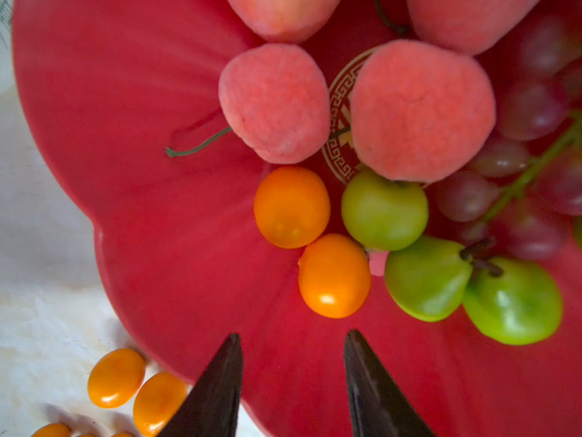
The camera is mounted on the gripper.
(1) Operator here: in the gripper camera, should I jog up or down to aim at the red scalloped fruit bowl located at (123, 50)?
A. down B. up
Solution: B
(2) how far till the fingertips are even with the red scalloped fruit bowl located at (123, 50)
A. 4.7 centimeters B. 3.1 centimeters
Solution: A
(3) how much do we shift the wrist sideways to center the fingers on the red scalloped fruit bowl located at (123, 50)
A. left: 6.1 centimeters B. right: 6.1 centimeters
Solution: A
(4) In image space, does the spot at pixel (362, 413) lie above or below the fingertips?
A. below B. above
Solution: A
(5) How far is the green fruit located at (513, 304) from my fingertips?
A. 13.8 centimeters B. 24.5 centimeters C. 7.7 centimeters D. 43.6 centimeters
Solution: C
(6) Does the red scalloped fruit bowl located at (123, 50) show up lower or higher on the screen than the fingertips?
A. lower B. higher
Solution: B
